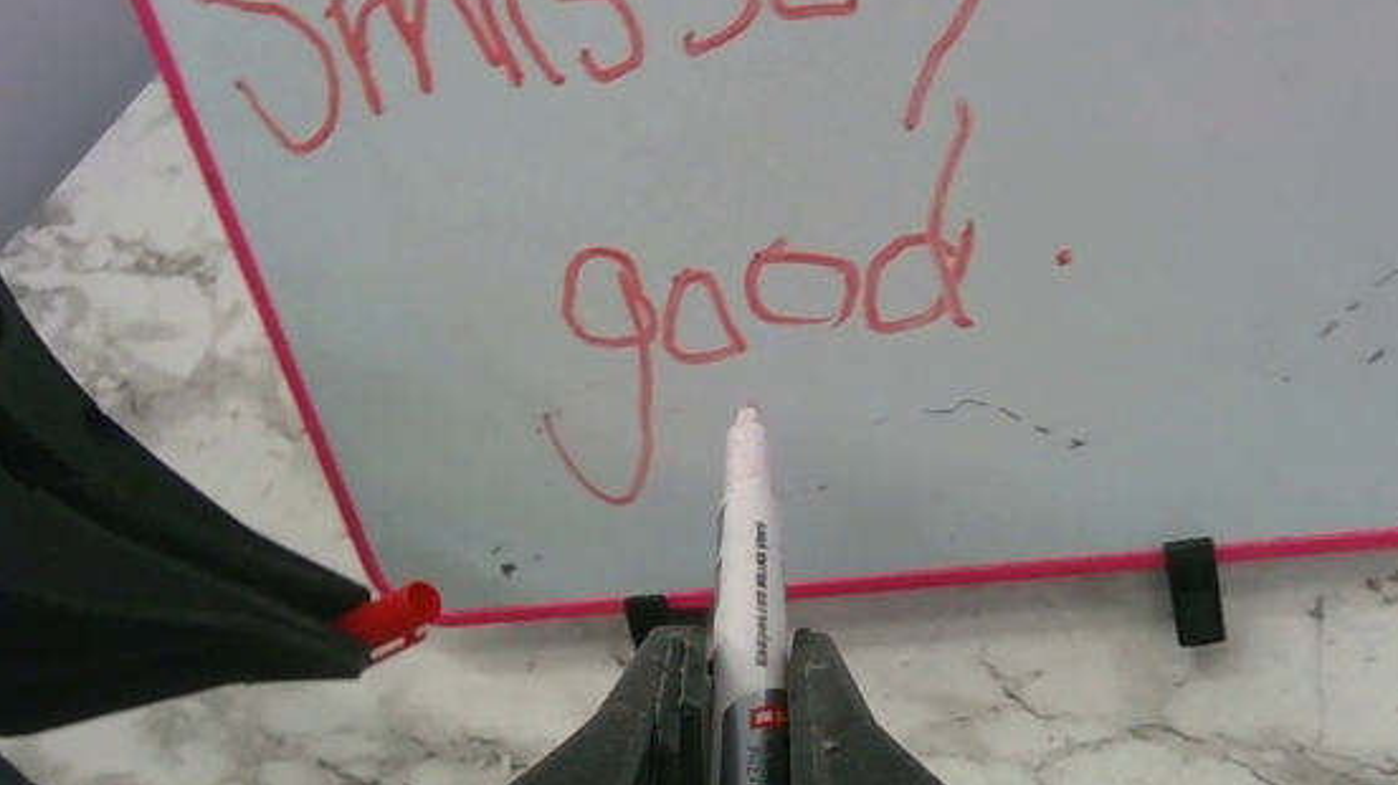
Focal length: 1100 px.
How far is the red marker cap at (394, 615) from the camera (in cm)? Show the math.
Actual size ≈ 2.3 cm
Opposite edges: (352, 634), (438, 596)
Apparent size = sqrt((438 - 352)^2 + (634 - 596)^2) = 94 px
Distance = focal length * actual size / apparent size = 1100 * 2.3 / 94 = 26.9 cm
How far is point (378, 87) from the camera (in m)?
0.292
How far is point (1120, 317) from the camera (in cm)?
27.7
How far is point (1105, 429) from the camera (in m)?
0.290
